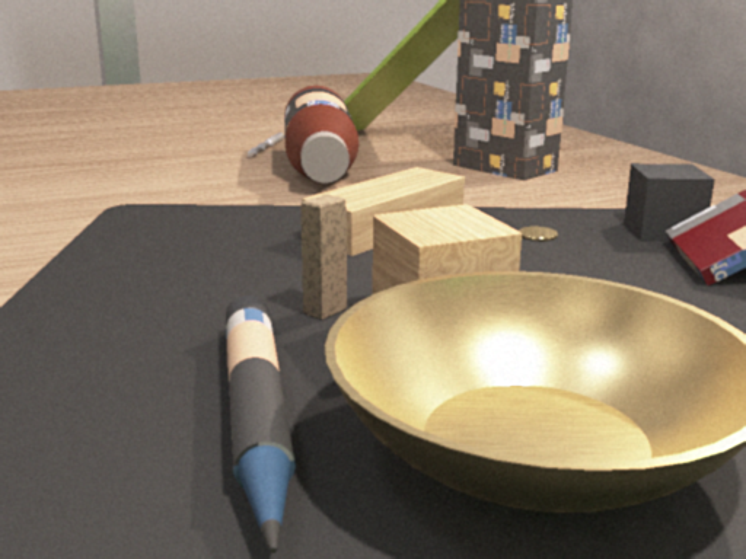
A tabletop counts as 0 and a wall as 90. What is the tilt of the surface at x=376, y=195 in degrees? 1
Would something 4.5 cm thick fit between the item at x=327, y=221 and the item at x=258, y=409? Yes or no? no
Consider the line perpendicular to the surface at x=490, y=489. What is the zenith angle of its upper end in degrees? 51
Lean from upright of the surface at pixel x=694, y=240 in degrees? 58
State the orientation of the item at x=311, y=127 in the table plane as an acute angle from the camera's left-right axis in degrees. 84
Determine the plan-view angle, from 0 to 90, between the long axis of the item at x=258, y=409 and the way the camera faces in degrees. 10
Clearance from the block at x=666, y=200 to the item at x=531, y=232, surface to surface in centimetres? 4.4
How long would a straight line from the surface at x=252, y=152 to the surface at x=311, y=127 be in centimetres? 10.5
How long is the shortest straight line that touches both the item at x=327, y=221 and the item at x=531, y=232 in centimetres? 13.9
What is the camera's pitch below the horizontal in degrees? 21
